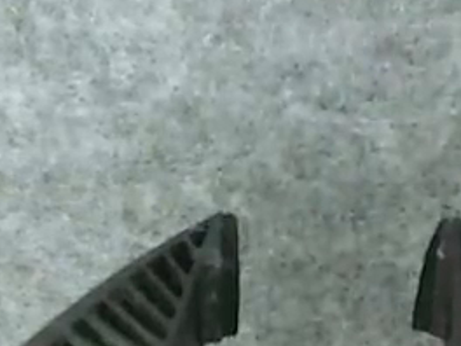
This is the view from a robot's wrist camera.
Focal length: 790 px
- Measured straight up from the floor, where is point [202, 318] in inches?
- 0.9 in.
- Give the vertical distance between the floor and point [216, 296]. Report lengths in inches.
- 0.9 in.
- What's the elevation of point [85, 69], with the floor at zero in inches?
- 0.0 in.
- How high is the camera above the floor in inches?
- 5.4 in.
